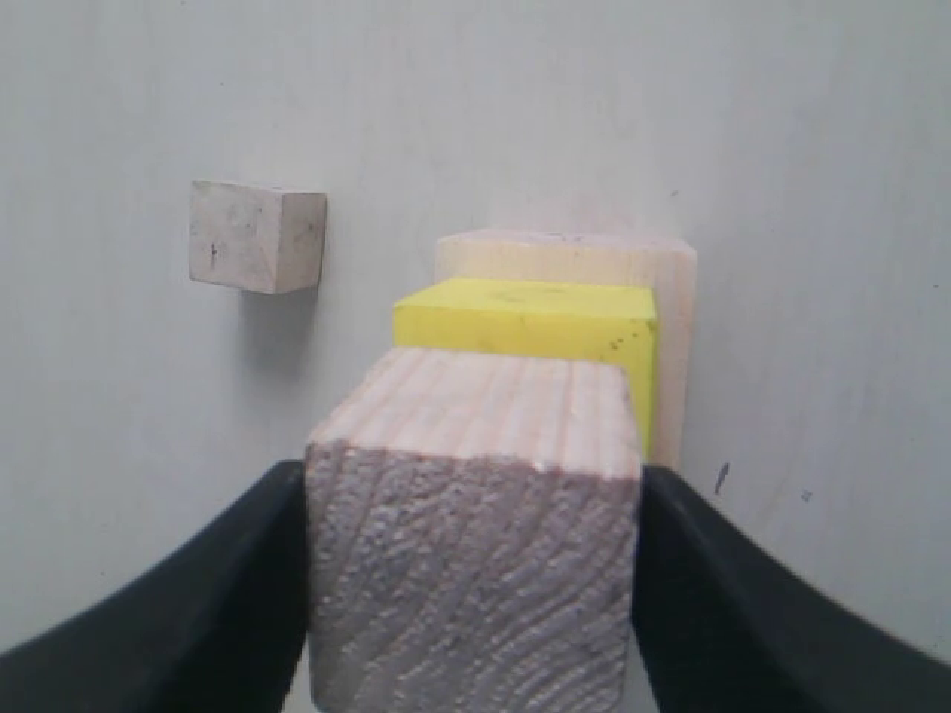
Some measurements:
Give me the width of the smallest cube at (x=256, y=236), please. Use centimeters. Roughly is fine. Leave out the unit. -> 5
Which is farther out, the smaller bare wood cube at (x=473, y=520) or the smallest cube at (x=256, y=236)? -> smallest cube
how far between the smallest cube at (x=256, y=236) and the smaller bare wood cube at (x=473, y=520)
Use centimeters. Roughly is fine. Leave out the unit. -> 21
